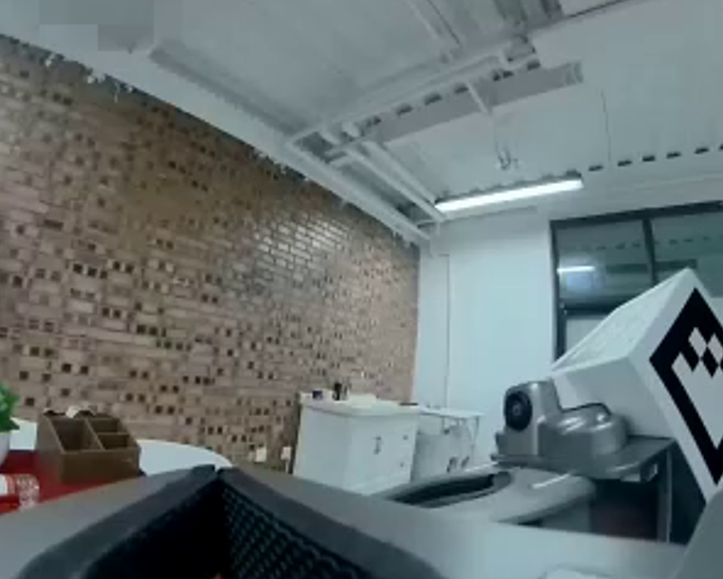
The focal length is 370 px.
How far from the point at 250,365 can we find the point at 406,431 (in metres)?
1.493

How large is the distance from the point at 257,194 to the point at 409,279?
2.260 meters

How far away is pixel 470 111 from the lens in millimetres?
2626

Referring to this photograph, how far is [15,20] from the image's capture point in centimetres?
107.4

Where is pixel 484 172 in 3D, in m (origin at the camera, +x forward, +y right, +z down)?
(3.753, 1.251, -1.128)

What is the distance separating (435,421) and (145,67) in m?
3.936

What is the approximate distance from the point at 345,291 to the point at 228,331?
1.284 meters

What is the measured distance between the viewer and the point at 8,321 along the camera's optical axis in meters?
1.095

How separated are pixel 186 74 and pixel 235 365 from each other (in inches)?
79.92

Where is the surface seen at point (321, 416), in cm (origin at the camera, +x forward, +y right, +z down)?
(259.2, -25.2, 90.8)

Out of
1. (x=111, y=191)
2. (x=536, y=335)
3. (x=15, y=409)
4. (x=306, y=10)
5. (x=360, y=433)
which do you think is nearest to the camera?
(x=15, y=409)

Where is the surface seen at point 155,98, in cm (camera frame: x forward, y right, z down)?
(180.7, -114.2, -117.7)

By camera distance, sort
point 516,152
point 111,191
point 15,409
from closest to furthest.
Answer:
point 15,409, point 111,191, point 516,152

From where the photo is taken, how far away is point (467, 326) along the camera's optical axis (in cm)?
414.7

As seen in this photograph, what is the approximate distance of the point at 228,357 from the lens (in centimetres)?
215.5

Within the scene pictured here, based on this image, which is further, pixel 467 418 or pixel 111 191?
pixel 467 418

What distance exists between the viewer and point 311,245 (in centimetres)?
289.4

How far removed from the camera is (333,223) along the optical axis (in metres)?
3.156

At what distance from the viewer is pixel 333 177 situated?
308.3 centimetres

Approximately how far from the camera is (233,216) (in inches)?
88.81

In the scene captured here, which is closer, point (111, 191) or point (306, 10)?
point (111, 191)

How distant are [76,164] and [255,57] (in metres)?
1.380

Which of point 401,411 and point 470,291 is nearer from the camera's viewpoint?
point 401,411
